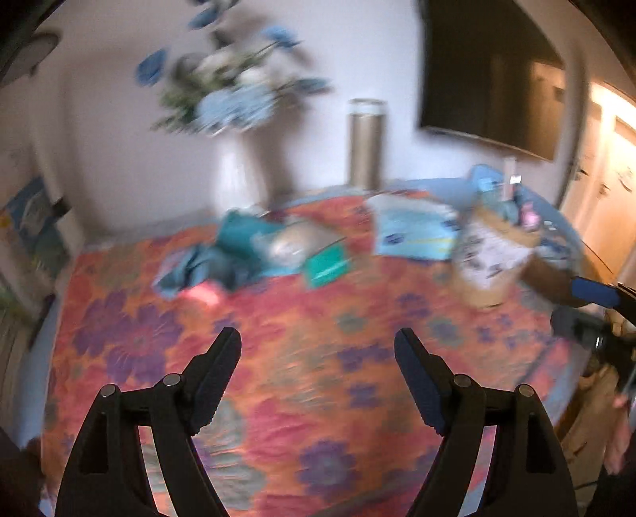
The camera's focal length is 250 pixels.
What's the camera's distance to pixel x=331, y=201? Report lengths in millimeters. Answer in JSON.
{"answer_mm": 437}

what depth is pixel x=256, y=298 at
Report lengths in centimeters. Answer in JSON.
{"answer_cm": 27.0}

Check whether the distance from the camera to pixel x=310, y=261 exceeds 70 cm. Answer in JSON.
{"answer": false}

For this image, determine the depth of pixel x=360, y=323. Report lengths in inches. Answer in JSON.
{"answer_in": 9.7}

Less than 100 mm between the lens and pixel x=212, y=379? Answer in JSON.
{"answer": true}

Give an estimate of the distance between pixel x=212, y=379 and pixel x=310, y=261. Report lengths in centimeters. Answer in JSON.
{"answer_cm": 21.5}

